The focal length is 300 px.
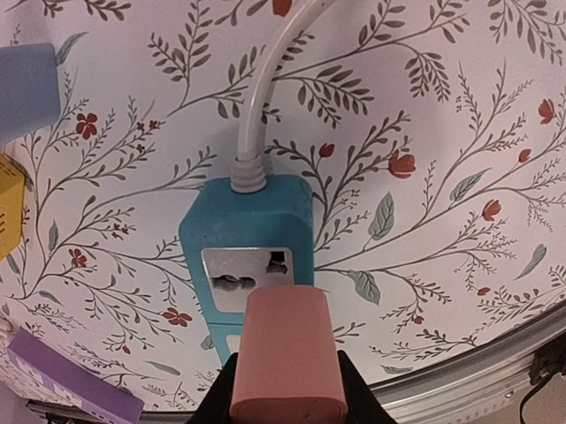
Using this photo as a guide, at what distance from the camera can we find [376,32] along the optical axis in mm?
95

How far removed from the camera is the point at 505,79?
9.6 centimetres

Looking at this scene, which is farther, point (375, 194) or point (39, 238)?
point (39, 238)

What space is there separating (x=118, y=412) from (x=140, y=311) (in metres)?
0.160

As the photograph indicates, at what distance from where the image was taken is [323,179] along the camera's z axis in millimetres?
124

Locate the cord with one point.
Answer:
[265,79]

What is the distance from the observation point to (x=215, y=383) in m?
0.072

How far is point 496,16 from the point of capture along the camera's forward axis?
8.4 centimetres

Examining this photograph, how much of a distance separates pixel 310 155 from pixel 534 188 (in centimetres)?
11.8

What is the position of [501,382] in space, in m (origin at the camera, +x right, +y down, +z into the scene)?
(0.207, 0.163, 0.203)

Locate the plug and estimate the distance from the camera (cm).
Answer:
(287, 353), 6.9 cm

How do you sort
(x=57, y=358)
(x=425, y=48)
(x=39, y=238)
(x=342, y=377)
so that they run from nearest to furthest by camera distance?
(x=342, y=377), (x=425, y=48), (x=39, y=238), (x=57, y=358)

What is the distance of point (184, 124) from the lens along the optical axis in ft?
0.381

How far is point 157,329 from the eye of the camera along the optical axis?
0.181 m

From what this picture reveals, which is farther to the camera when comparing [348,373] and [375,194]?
[375,194]

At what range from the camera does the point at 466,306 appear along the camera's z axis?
0.156m

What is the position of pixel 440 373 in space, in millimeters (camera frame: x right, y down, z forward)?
(130, 136, 204)

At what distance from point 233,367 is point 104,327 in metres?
0.168

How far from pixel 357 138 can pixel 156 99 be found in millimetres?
84
